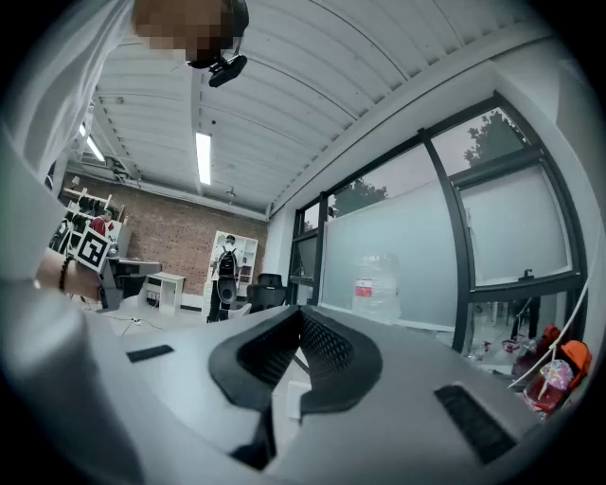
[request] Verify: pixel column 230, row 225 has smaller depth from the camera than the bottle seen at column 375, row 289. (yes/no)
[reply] No
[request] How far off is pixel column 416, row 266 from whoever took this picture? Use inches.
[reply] 40.0 in
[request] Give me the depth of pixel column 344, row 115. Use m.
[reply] 1.306 m
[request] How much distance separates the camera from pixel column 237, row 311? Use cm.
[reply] 144.8 cm
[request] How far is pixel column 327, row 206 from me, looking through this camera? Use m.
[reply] 2.348 m
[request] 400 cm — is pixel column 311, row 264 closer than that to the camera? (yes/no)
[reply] Yes
